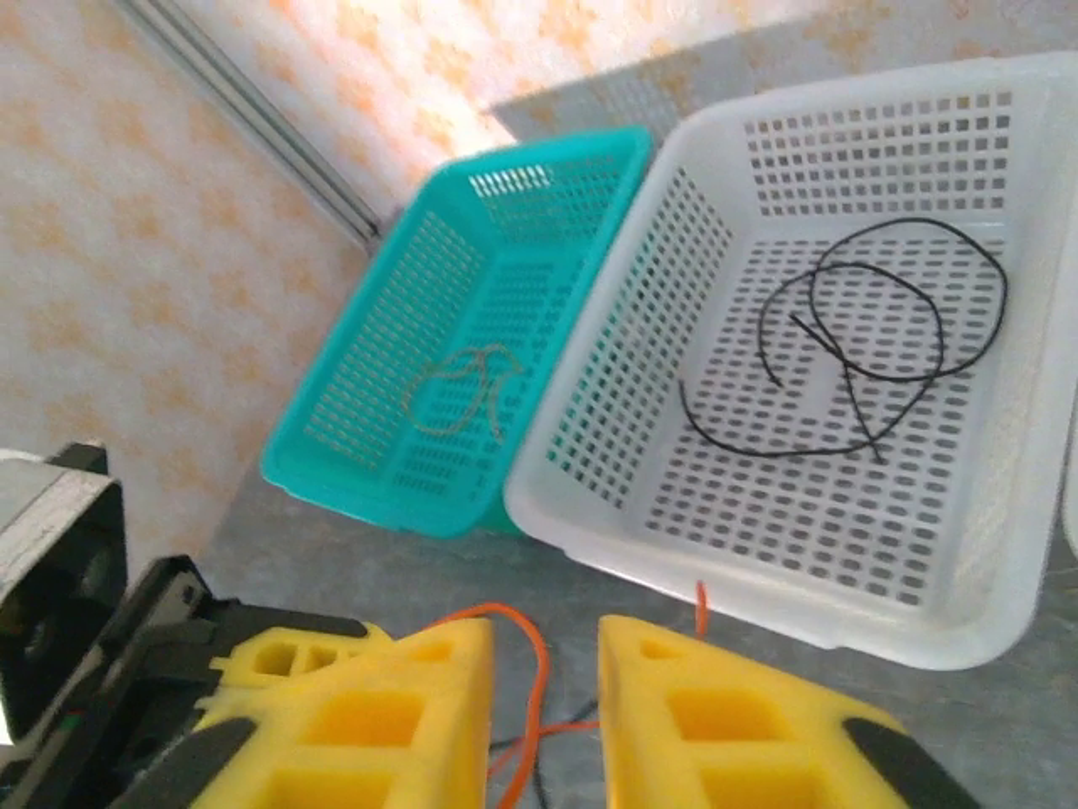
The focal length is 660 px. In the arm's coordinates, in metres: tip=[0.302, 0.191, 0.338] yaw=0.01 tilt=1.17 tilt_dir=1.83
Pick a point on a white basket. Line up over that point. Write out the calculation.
White basket: pixel (741, 590)
Where the gripper would land: below the image
Gap right in the image: about -0.021 m
Gap up in the image: about 0.082 m
Image right, in the arm's axes = (cos(yaw), sin(yaw)) = (cos(0.01), sin(0.01)) = (1.000, 0.010)
Image up, in the arm's axes = (-sin(yaw), cos(yaw)) = (-0.010, 1.000)
Move = gap right * image right + gap up * image up = -0.021 * (1.000, 0.010) + 0.082 * (-0.010, 1.000) = (-0.022, 0.082) m
Goal = tip + move = (0.302, 0.191) + (-0.022, 0.082) = (0.280, 0.273) m
Length of the move = sqrt((-0.022)^2 + 0.082^2) = 0.085 m
Lined up before the move (within 0.02 m)? 0.085 >= 0.02, so no
